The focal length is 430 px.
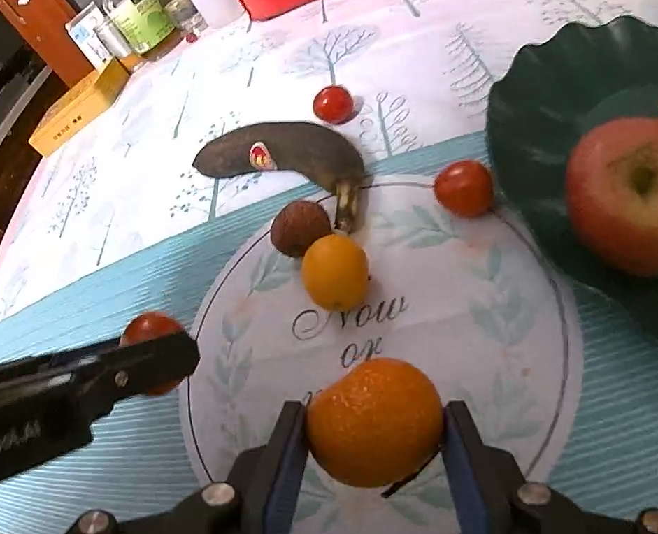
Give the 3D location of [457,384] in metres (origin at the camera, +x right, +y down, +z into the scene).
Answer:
(0.053, 0.049, 0.166)

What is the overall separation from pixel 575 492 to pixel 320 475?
107 millimetres

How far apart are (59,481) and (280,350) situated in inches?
8.00

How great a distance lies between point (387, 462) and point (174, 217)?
26.6 cm

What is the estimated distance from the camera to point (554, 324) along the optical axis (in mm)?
161

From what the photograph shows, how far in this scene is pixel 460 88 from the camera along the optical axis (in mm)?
260

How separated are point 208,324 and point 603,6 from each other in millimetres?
397

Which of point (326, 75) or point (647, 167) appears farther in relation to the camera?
point (326, 75)

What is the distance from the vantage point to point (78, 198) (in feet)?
1.407

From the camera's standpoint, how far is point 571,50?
212 mm

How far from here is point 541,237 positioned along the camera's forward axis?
0.155 m

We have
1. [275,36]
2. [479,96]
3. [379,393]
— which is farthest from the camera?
[275,36]

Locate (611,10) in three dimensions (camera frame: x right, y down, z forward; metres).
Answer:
(0.228, -0.226, 0.254)

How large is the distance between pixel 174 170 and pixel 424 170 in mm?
223

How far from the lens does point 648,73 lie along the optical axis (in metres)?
0.197

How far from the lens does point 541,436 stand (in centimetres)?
14.0

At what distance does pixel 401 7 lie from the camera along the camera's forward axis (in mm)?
360

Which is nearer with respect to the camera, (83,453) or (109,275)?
(83,453)

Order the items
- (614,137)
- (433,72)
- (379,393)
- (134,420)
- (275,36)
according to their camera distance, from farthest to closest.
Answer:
(275,36) → (433,72) → (134,420) → (614,137) → (379,393)

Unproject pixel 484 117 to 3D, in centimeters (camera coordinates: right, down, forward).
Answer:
(9.3, -9.3, 23.9)

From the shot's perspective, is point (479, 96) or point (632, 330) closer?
point (632, 330)

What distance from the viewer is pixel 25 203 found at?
54.5 centimetres

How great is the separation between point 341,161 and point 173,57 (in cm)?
46.7
